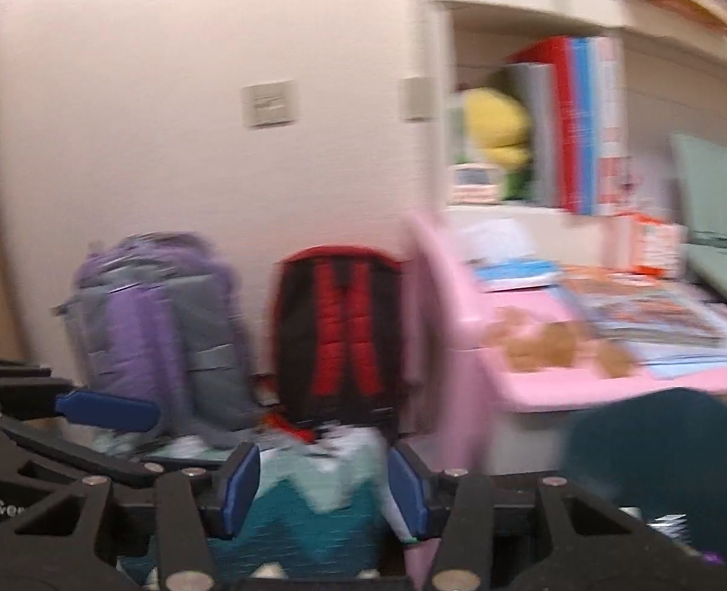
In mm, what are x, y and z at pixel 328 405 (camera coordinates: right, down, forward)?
(-67, 213, 864)

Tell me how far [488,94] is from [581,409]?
54.0 cm

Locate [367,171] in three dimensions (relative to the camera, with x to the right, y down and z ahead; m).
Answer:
(0.010, -0.242, 0.862)

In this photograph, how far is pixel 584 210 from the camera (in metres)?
0.66

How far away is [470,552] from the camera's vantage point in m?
0.06

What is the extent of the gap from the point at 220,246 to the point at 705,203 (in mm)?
1005

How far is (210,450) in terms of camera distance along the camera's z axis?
2.751ft

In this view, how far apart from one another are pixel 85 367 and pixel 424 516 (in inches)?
40.75

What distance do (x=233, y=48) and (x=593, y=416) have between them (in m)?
0.86

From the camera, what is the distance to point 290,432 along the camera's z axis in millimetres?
863

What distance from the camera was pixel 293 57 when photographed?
78.9 cm

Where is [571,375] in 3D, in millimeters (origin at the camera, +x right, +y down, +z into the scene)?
(193, 69, 382)

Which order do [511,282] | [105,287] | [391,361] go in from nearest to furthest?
[511,282]
[105,287]
[391,361]

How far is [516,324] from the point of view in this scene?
0.48 metres

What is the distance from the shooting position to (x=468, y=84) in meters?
0.77

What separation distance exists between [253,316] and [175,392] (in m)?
0.25

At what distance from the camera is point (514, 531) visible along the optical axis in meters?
0.08

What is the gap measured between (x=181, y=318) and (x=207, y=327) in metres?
0.05

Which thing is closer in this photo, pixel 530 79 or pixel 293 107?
pixel 530 79

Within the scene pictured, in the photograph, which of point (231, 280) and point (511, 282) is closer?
point (511, 282)

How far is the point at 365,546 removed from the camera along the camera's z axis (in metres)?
0.61

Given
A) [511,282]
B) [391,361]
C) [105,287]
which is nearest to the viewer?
[511,282]

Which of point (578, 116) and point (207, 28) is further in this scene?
point (207, 28)
